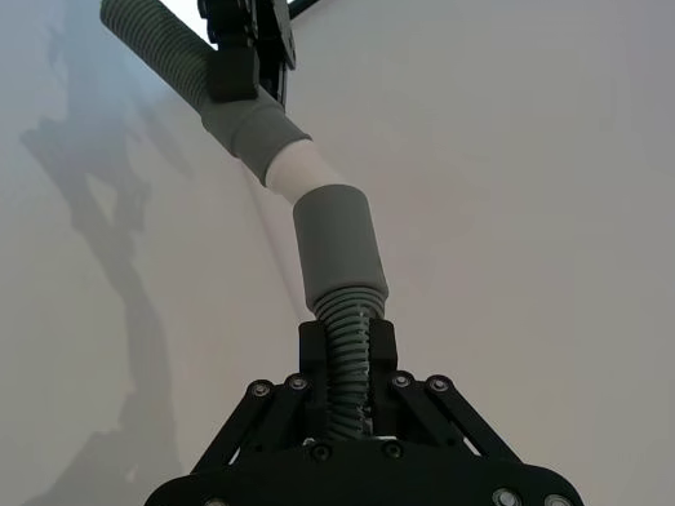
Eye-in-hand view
The 3D distance between the spot at (436, 35) and the spot at (604, 325) comes to 52.0 centimeters.
The distance between the lens and the spot at (145, 455) is 25.7 centimeters.
Of the spot at (80, 462) and the spot at (482, 14), the one sitting further away is the spot at (482, 14).
From the lens, the spot at (604, 325) is about 52.1 centimeters away.
